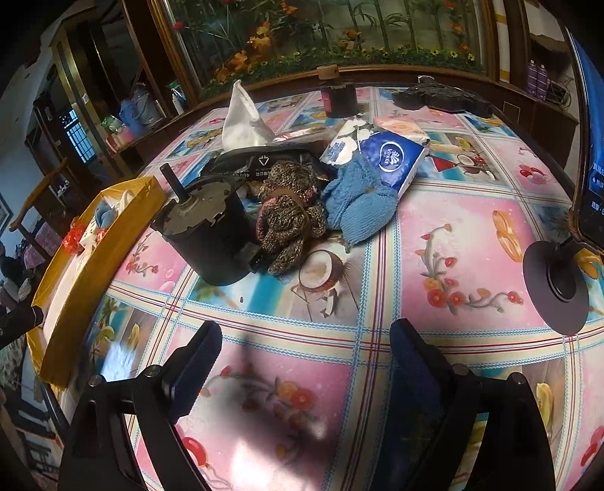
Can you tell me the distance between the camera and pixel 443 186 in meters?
0.176

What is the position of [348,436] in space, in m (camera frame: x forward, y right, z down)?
(0.087, 0.021, 0.086)

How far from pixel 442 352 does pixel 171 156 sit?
21.68 inches

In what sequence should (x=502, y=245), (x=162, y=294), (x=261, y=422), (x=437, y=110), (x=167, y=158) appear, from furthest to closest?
(x=167, y=158)
(x=437, y=110)
(x=162, y=294)
(x=502, y=245)
(x=261, y=422)

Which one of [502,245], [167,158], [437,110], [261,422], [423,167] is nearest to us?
[261,422]

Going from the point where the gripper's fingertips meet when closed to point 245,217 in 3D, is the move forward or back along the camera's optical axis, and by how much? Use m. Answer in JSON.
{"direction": "forward", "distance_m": 0.020}

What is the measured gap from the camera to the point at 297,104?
1.410 feet

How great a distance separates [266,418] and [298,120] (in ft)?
1.310

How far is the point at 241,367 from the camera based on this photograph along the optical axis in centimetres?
12.2

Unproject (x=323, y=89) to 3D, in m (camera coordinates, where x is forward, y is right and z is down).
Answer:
(0.291, 0.027, -0.263)

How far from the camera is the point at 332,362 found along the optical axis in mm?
114

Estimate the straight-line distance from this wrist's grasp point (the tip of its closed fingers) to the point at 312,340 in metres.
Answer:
0.011

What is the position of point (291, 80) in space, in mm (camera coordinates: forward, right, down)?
(956, -74, -936)

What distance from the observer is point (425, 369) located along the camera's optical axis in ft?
0.223

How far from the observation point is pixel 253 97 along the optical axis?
106.6 centimetres

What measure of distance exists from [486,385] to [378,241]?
0.384 feet

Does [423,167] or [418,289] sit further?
[423,167]

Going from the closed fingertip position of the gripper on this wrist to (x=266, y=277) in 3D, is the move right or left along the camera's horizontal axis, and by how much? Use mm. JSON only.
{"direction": "left", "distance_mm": 29}

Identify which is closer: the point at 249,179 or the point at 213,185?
the point at 213,185

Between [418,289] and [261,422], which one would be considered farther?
[418,289]

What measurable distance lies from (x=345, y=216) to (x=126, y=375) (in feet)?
0.688

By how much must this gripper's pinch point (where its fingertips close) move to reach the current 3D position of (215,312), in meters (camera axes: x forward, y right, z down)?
(0.020, -0.064, 0.001)

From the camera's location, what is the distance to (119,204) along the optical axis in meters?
0.246

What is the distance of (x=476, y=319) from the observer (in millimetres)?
105

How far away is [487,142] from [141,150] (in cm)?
194.3

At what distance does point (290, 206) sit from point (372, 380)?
0.110 meters

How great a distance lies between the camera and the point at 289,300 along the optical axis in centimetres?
14.4
